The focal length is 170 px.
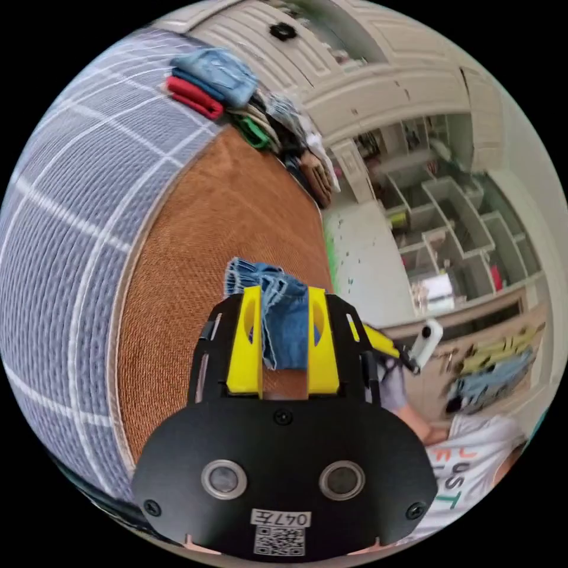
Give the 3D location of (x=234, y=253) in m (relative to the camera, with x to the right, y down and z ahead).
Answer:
(-0.120, -0.083, 0.378)

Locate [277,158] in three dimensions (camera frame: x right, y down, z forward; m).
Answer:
(-0.041, -0.702, 0.743)

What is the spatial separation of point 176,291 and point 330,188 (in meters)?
1.103

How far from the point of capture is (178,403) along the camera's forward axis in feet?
0.614

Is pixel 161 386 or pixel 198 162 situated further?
pixel 198 162

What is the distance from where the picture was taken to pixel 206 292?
0.293 meters

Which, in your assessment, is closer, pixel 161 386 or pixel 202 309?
pixel 161 386

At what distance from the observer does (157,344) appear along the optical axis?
0.637 ft

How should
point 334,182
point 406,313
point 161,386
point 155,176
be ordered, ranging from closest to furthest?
point 161,386
point 155,176
point 334,182
point 406,313

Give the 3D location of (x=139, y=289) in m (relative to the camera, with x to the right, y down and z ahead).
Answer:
(-0.216, 0.001, 0.190)

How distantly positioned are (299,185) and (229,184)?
63.4cm

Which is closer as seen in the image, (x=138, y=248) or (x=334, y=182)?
(x=138, y=248)

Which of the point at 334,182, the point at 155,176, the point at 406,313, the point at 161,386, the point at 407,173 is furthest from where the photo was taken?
the point at 407,173

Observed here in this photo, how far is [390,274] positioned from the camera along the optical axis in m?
1.823

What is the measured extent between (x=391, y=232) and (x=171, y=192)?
2644mm

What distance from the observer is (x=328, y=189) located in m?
0.971

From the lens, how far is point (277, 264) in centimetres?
51.4

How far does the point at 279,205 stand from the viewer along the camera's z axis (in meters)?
0.636

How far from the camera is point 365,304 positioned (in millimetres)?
1918

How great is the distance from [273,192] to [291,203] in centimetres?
15.6

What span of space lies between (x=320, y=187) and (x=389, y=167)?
2.341 metres

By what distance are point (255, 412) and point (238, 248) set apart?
387mm

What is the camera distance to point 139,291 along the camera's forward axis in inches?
7.43
